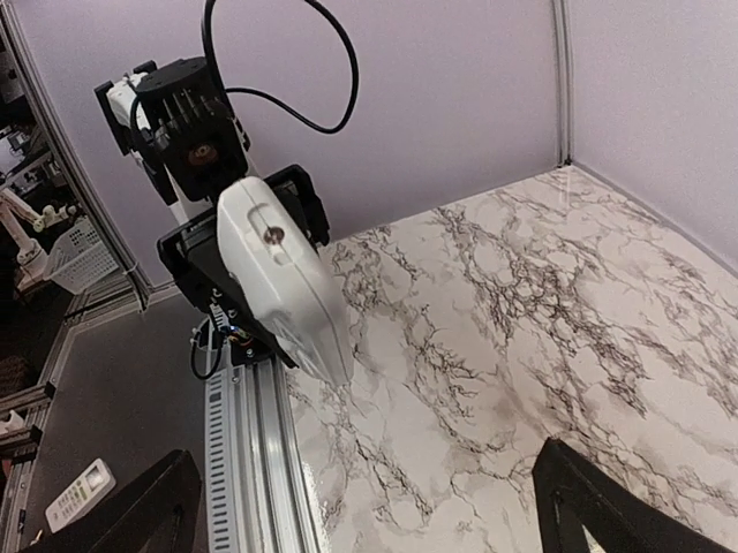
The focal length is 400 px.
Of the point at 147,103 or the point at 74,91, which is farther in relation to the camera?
the point at 74,91

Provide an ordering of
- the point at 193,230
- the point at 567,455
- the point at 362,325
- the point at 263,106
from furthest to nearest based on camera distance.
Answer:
the point at 263,106, the point at 362,325, the point at 193,230, the point at 567,455

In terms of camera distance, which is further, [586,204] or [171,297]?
[171,297]

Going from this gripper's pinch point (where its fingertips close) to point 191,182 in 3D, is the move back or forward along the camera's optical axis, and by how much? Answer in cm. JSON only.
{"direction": "forward", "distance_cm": 8.2}

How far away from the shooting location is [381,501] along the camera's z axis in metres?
0.368

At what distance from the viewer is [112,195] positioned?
0.664 meters

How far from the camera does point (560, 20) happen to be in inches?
26.31

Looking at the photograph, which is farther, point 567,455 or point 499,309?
point 499,309

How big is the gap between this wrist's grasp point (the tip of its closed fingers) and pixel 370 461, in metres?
0.352

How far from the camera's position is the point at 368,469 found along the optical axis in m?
0.402

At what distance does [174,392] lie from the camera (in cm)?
55.0

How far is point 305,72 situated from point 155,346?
559 millimetres

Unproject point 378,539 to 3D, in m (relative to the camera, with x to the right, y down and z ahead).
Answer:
(0.019, 0.265, 0.336)

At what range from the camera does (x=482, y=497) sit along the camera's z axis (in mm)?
345

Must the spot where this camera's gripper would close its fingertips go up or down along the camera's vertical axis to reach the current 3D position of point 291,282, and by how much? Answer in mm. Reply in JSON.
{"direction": "up", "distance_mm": 49}

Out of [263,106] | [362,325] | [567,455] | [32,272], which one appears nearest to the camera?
[567,455]

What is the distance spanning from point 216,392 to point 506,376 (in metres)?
0.399

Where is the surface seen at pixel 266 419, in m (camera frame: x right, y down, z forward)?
(-0.120, 0.189, 0.481)

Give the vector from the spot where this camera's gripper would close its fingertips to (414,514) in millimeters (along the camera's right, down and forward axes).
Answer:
(53, 192, 255)

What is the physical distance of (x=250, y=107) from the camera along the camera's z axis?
25.40 inches

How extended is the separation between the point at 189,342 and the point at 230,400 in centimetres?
17.2

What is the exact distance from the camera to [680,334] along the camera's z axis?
40.8 centimetres

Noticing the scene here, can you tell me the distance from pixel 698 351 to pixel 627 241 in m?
0.246

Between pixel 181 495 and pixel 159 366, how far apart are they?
0.604 meters

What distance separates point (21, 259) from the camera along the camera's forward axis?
96.9cm

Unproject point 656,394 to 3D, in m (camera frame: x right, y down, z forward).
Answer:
(0.349, 0.142, 0.363)

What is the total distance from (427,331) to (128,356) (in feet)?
1.758
